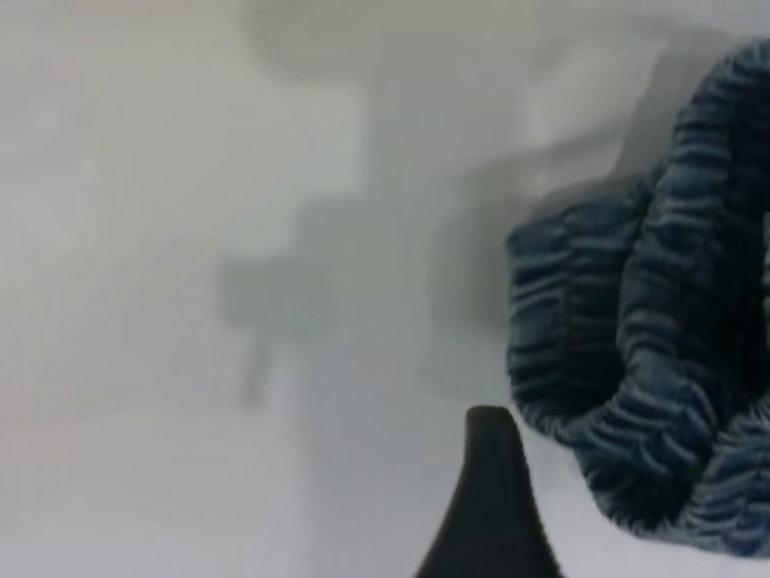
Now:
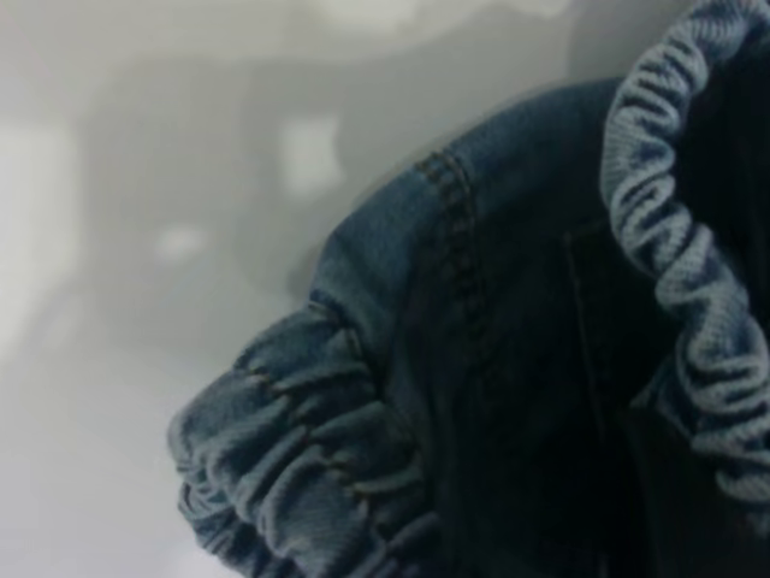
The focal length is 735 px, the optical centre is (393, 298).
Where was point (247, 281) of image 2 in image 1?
[625, 102]
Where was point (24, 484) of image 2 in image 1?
[433, 221]
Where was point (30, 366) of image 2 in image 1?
[458, 134]
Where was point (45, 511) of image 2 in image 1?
[441, 245]
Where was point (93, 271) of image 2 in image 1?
[517, 71]
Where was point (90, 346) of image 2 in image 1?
[501, 129]
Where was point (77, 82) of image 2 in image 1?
out of view
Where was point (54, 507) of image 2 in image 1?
[448, 244]
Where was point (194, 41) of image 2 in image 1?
out of view
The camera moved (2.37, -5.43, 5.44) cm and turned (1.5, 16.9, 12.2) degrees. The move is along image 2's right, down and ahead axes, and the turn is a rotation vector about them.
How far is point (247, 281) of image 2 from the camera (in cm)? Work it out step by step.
Same point in image 1: (625, 102)
Lens distortion: small
Corrected for the turn = (625, 102) rotated by (-1.5, -16.9, -12.2) degrees = (360, 110)
Disparity in y = 110 - 281 = -171 px
Pixels from centre = 110 - 298 = -188 px
Depth = (focal length · move down - pixels from centre · move ahead) / disparity = (735 · (-5.43) - (-188) · 5.44) / (-171) = (-3991.05 - (-1022.72)) / (-171) = -2968.33 / (-171) = 17.4 cm
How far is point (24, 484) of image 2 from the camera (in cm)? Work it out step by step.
Same point in image 1: (433, 221)
Lens distortion: small
Corrected for the turn = (433, 221) rotated by (-1.5, -16.9, -12.2) degrees = (199, 255)
Disparity in y = 255 - 484 = -229 px
Pixels from centre = 255 - 298 = -43 px
Depth = (focal length · move down - pixels from centre · move ahead) / disparity = (735 · (-5.43) - (-43) · 5.44) / (-229) = (-3991.05 - (-233.92)) / (-229) = -3757.13 / (-229) = 16.4 cm
